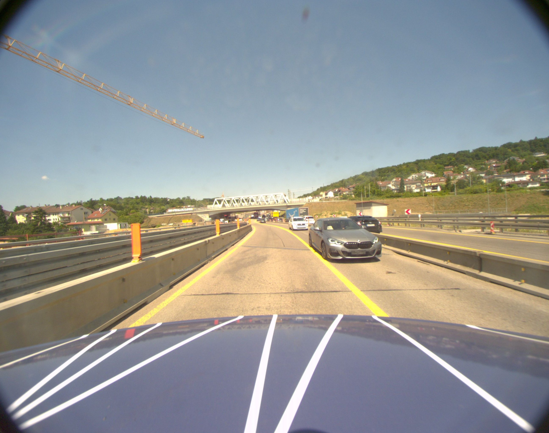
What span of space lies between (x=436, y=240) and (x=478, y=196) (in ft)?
304

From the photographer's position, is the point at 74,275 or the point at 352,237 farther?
the point at 352,237

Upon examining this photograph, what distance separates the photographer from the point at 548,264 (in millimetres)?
5712

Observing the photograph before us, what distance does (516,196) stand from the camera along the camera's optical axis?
6812cm

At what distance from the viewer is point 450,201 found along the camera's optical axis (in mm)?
75355

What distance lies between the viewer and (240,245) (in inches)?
454

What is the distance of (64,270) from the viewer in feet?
11.2

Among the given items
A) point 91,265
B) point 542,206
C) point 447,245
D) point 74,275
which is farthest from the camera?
point 542,206

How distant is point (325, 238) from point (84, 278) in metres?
6.66

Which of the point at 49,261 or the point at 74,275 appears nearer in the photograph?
the point at 49,261

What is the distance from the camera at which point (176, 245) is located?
7.07 metres

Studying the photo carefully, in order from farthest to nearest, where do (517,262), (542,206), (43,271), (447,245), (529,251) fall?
1. (542,206)
2. (447,245)
3. (529,251)
4. (517,262)
5. (43,271)

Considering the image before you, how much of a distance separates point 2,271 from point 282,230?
21915 millimetres

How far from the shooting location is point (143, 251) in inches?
209

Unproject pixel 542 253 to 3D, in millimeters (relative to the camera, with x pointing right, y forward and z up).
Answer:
(9872, 7129, -1279)

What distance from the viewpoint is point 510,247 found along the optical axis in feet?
26.8

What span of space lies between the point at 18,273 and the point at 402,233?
18081 mm

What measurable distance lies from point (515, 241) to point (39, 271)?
17301mm

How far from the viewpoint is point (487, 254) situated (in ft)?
23.7

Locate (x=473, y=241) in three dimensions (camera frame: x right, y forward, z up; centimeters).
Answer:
(1032, 1007, -122)

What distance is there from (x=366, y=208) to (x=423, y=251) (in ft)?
156

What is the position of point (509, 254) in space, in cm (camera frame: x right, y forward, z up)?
(867, 714, -134)

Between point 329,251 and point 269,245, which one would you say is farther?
point 269,245
